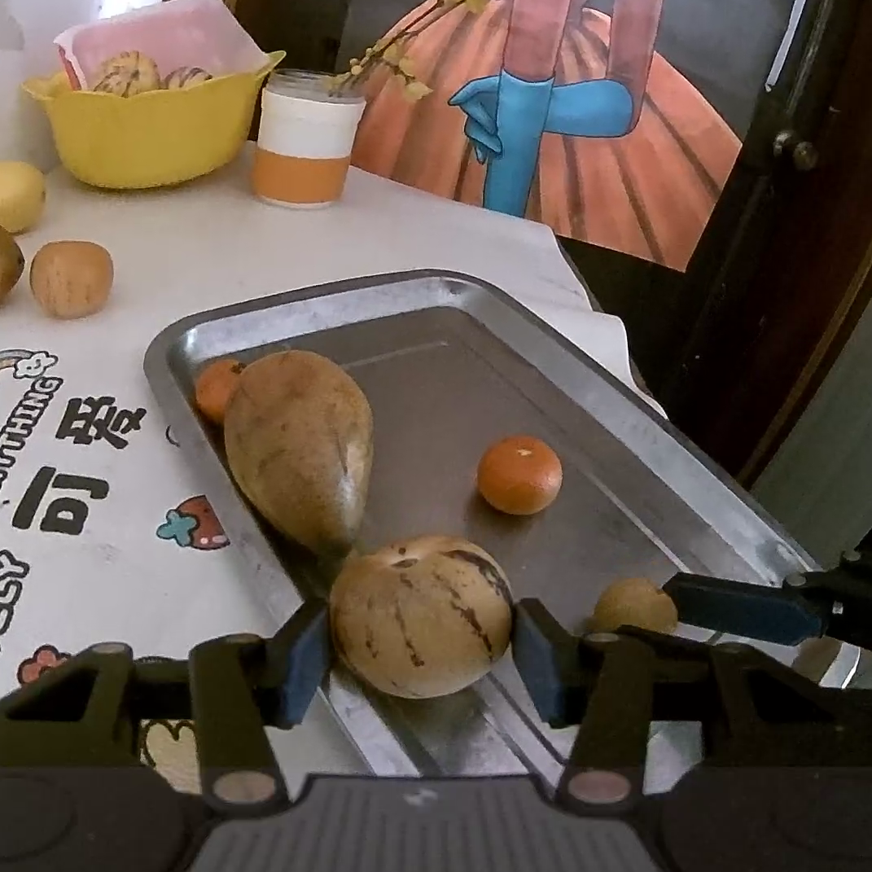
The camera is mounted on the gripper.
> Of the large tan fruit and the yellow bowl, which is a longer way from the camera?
the yellow bowl
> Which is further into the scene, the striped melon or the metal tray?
the metal tray
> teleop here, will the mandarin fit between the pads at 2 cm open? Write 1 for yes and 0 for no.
0
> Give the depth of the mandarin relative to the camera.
about 22.7 cm
